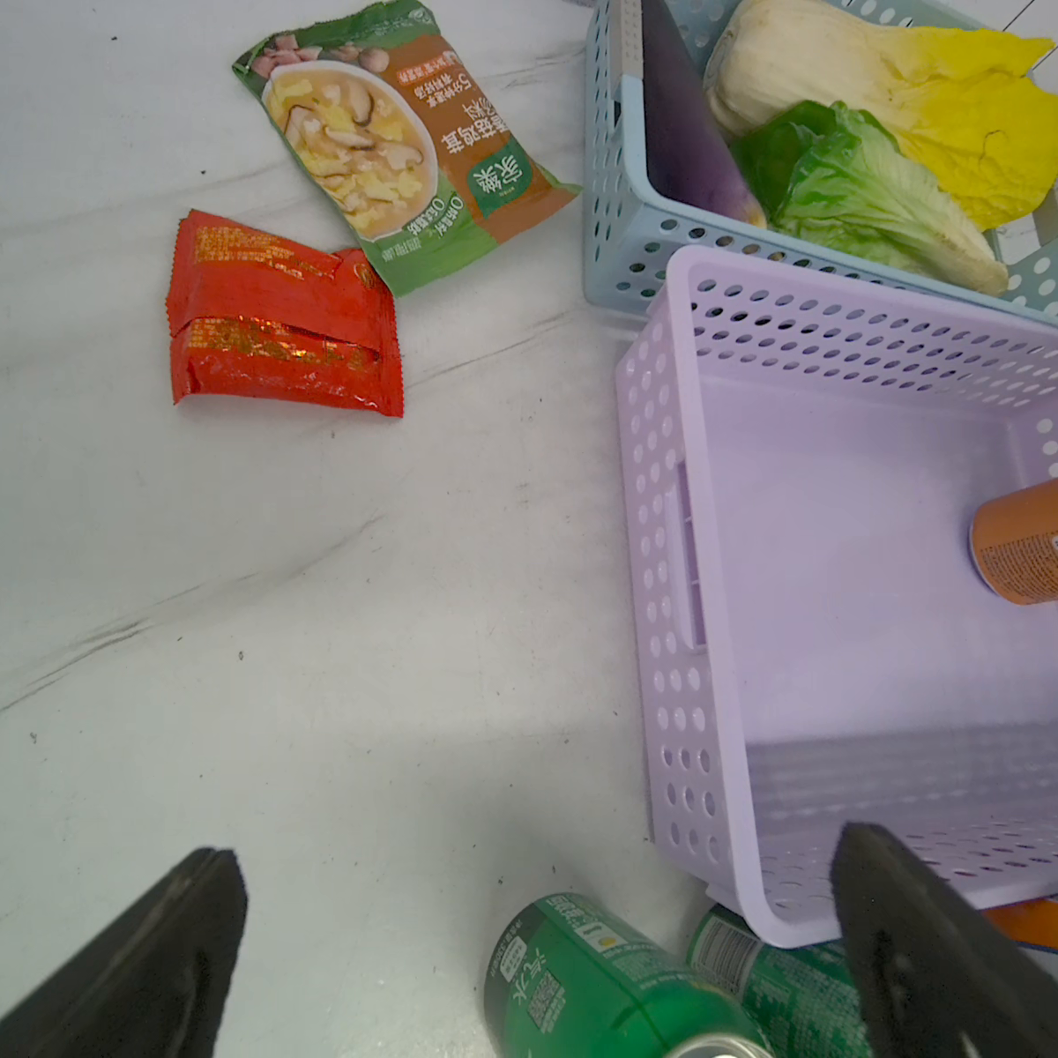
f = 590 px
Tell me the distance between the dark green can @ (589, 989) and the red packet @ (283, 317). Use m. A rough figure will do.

0.26 meters

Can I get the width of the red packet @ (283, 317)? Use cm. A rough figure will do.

7 centimeters

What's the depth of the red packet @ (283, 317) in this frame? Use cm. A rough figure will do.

26 centimeters

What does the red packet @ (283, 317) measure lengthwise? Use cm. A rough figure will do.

10 centimeters

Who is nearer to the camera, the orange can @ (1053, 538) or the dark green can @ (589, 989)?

the dark green can

